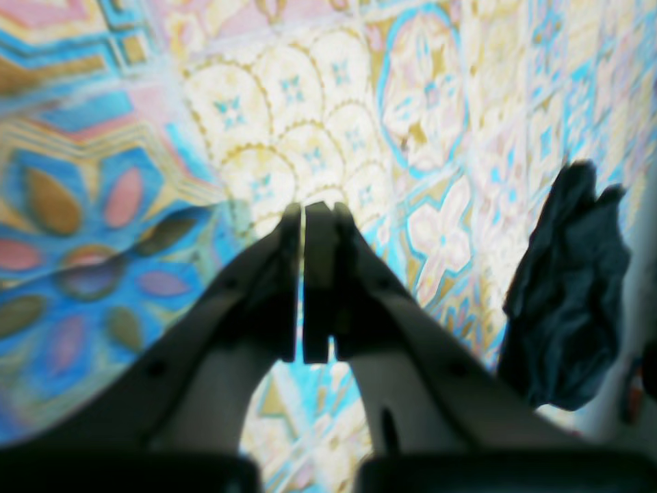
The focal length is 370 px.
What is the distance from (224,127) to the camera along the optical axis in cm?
12.5

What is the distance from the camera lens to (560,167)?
374mm

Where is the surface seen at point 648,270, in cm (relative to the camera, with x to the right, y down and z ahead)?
(78.8, 5.8, 93.2)

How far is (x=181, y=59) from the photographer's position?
0.369 feet

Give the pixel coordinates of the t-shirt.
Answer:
[563, 295]

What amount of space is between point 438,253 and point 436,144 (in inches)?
2.57

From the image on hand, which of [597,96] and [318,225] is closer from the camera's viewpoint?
[318,225]

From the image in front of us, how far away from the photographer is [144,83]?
107 mm

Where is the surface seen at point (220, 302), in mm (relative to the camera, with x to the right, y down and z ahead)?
(-23, 12, 79)

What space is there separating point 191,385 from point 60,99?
84 millimetres

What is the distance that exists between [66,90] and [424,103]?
0.536 feet

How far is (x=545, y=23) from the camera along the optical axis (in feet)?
0.962

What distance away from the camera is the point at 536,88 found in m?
0.303

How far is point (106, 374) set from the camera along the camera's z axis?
0.113 m

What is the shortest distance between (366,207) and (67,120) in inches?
4.83

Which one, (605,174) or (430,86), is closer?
(430,86)

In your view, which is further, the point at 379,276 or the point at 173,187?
the point at 173,187

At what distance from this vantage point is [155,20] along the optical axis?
4.16 inches
